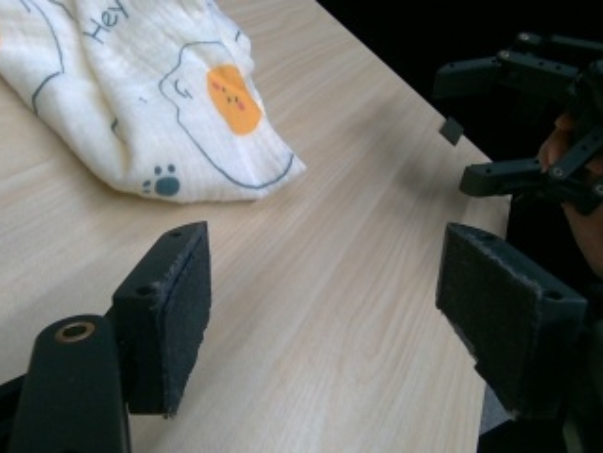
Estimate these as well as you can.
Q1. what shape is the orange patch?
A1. It's a rounded oval, a bit like an egg yolk.

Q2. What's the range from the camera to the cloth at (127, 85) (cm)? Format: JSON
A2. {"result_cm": 17}

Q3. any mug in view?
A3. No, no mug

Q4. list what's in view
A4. Printed white cloth, light wood tabletop, black gripper jaws, another black jointed device, part of a hand

